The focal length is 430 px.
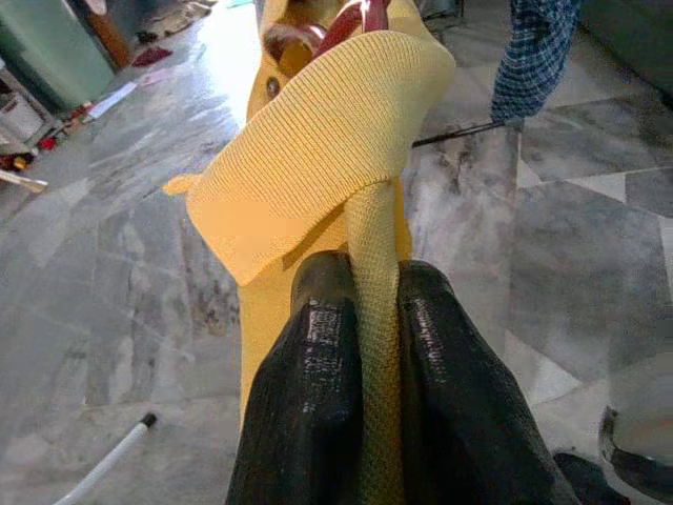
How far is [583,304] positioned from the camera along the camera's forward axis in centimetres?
91.0

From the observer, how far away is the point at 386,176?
0.090m

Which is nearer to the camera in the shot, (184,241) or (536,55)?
(536,55)

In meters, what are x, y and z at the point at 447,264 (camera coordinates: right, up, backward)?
(0.266, -0.029, -1.058)

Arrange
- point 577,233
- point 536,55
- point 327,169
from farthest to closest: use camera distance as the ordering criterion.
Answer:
point 577,233
point 536,55
point 327,169

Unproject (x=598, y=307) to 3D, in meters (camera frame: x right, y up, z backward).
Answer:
(0.548, -0.116, -0.898)

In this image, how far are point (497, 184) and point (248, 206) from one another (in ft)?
3.840

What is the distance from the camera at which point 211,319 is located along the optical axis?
1118 millimetres

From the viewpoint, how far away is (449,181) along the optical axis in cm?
121.6

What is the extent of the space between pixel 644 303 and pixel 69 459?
1322 mm

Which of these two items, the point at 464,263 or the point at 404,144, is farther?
the point at 464,263

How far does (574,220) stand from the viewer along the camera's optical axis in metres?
1.039

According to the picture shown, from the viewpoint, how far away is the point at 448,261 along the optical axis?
3.488 ft

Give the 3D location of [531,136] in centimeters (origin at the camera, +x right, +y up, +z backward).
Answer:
(56.3, 34.4, -124.8)

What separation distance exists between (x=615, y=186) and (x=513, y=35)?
0.524 meters

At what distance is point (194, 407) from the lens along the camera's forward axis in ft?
3.225

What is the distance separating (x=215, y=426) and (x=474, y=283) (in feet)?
2.213

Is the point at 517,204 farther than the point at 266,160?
Yes

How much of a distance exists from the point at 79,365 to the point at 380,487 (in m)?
1.318

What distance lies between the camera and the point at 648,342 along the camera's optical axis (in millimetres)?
842

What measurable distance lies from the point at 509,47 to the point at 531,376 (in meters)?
0.646

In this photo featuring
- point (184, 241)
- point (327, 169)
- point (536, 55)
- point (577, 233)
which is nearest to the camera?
point (327, 169)

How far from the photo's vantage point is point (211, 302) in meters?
1.152
